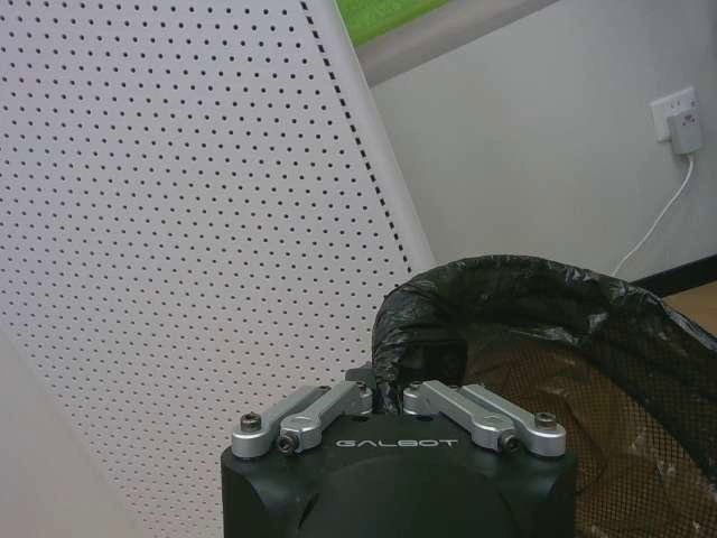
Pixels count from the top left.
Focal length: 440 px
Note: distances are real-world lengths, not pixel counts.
Measure the straight-line distance from the point at (182, 522) to the point at (280, 76). Answer: Roughly 0.625m.
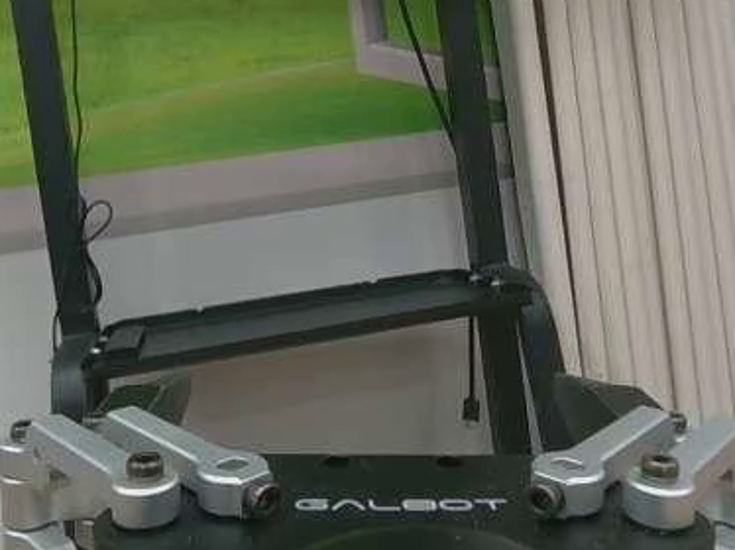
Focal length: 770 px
Measure the straight-line distance from the point at (388, 211) to the point at (364, 248). Answer: Roughly 0.064m.
